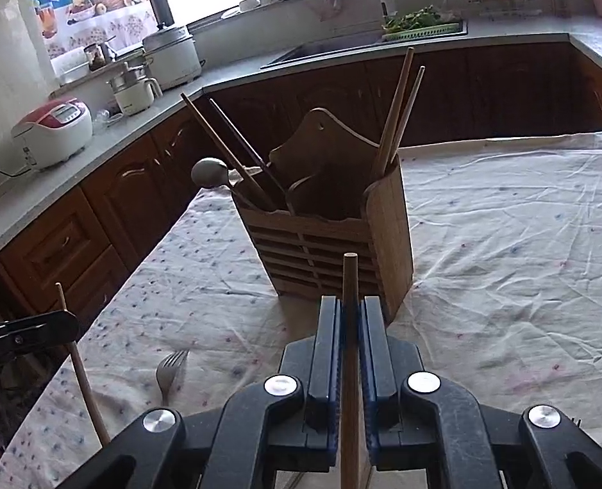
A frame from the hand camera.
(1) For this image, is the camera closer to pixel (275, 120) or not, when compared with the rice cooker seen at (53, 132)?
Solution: no
